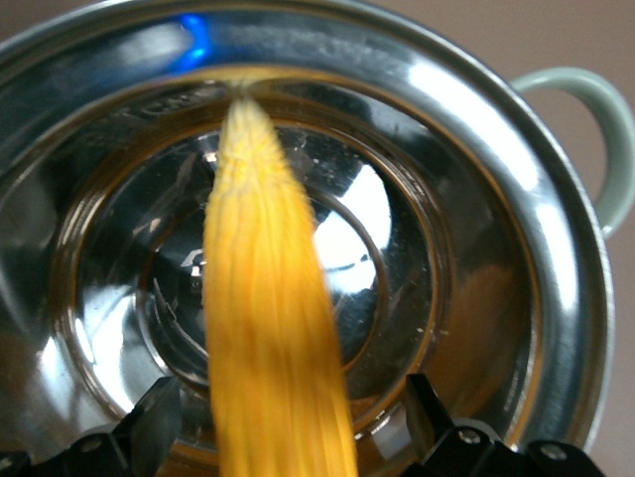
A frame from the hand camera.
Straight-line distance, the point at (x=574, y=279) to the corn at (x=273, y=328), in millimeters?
Approx. 108 mm.
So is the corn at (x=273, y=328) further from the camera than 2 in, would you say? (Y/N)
Y.
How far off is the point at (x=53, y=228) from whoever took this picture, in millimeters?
Approx. 159 mm.
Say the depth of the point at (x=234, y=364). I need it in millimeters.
Approx. 138 mm.
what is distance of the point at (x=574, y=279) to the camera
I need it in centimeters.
Approx. 13.3 cm.
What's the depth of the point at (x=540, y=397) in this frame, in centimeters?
Approx. 14.4 cm.
